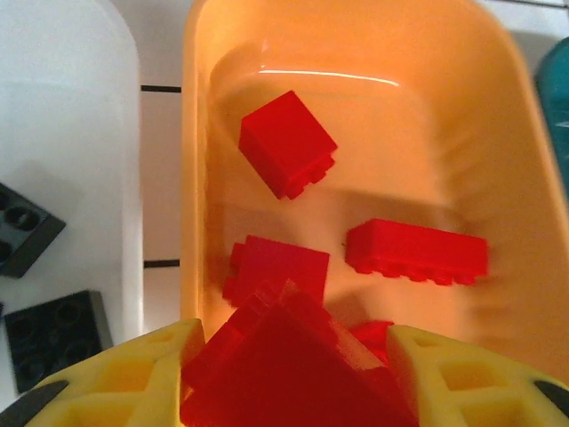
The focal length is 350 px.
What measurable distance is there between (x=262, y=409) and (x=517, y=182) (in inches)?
6.56

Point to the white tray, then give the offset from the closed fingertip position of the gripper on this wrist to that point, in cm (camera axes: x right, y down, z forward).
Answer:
[71,133], offset (-11.0, -7.6, 8.5)

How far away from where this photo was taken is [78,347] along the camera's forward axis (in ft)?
0.46

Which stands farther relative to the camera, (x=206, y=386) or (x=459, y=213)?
(x=459, y=213)

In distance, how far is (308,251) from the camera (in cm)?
15.7

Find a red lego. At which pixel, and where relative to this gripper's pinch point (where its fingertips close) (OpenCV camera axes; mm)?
(293, 365), offset (1, -6, -28)

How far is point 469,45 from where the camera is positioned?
18.4 centimetres

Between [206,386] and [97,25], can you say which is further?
[97,25]

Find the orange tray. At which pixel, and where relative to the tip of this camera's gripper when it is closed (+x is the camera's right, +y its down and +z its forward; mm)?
[191,133], offset (-35, -64, 34)

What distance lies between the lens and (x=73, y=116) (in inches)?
7.09

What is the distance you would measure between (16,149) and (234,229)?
0.11 meters

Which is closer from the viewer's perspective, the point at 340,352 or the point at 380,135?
the point at 340,352

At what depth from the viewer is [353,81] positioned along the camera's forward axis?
0.22m

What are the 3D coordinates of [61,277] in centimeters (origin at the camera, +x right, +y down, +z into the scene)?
(-10.3, 2.9, 16.2)

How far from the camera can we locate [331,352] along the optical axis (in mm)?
66

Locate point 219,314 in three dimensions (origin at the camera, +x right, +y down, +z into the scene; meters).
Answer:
(-0.031, 0.048, 0.170)

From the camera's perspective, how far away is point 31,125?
176 mm

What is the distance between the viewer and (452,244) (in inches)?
6.79
